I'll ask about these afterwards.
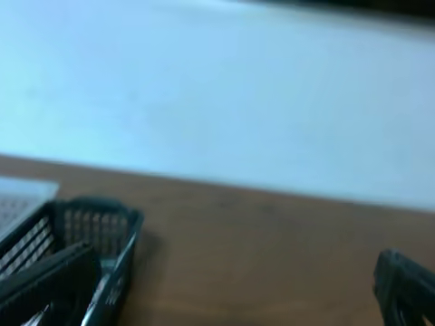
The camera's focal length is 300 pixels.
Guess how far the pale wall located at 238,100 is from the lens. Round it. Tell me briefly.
Depth: 59 centimeters.
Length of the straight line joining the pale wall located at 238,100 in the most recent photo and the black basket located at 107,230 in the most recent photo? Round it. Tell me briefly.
About 34 centimeters.
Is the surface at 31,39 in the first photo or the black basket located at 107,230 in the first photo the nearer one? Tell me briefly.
It looks like the black basket located at 107,230 in the first photo is nearer.
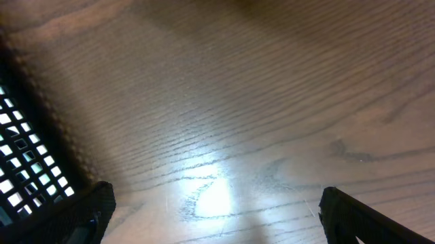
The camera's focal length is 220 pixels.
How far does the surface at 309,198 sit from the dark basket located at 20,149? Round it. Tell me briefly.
Approximately 28 centimeters.
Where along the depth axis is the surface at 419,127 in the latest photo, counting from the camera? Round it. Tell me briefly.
That's 21 centimeters.
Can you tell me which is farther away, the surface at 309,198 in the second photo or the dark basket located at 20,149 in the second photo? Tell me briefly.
The surface at 309,198 in the second photo is farther.
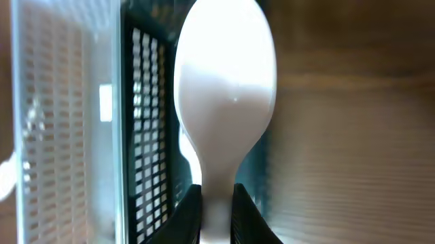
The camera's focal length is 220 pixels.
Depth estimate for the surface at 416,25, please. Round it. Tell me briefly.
The camera is 21 centimeters from the surface at 416,25.
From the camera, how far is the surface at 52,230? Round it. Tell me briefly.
It's 25 centimeters away.
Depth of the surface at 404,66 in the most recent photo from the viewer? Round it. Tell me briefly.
The depth is 22 centimeters.
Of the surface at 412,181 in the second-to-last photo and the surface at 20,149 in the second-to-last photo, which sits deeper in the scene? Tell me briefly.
The surface at 412,181 in the second-to-last photo is the more distant one.
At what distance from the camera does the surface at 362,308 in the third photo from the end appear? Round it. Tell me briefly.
I'd say 38 centimeters.
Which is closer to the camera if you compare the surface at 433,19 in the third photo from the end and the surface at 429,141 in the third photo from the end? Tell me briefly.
The surface at 433,19 in the third photo from the end, it seems.
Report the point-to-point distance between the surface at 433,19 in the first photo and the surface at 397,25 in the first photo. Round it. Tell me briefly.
I get 7 centimeters.
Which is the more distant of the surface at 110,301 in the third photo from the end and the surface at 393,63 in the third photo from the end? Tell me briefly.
My answer is the surface at 393,63 in the third photo from the end.
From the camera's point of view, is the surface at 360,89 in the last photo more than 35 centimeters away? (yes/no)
No
